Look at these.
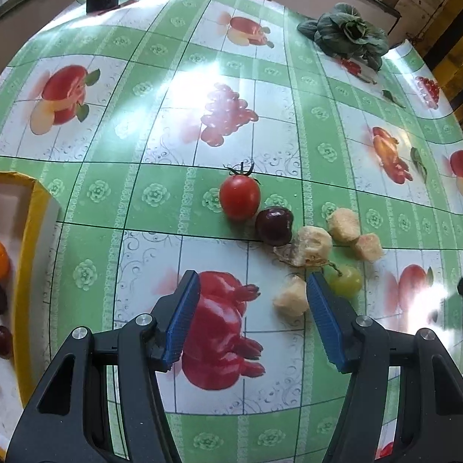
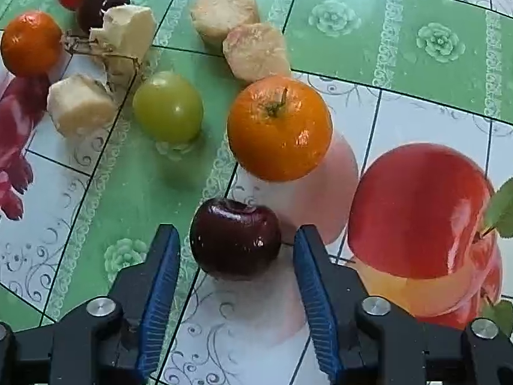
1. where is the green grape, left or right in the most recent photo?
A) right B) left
B
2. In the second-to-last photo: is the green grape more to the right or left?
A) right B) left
A
